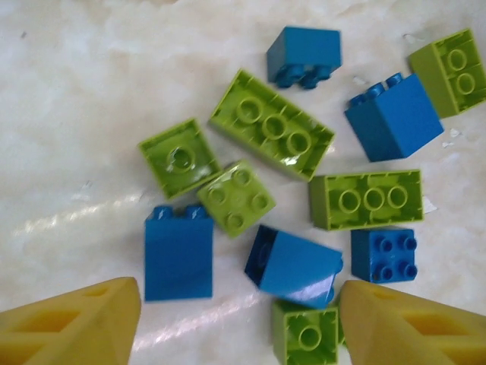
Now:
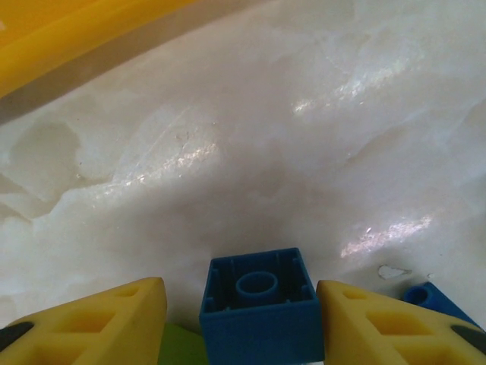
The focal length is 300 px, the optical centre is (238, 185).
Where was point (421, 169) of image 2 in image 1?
[372, 27]
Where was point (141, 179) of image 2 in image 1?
out of view
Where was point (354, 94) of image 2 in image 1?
out of view
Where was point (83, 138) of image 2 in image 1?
out of view
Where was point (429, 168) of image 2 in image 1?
[375, 27]
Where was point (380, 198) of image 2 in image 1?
[354, 37]
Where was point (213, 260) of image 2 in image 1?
[268, 50]
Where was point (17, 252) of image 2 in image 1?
[144, 23]
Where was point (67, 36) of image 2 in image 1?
out of view
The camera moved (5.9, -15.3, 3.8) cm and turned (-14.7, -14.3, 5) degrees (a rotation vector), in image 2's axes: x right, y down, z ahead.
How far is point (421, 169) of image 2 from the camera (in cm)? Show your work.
In image 1: (372, 27)
Lens distortion: small
With the camera's turn undone = (372, 27) rotated by (14.7, 14.3, -5) degrees = (498, -157)
Disparity in y = -157 - 169 = -326 px
Pixels from centre = -157 - 185 = -342 px
Depth = (focal length × move down - pixels from centre × move ahead) / disparity = (300 × (-15.3) - (-342) × 3.8) / (-326) = (-4590 - (-1299.6)) / (-326) = -3290.4 / (-326) = 10.1 cm
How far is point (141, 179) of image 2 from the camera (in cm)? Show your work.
In image 1: out of view, so can't triangulate
Estimated depth ≈ 10.2 cm
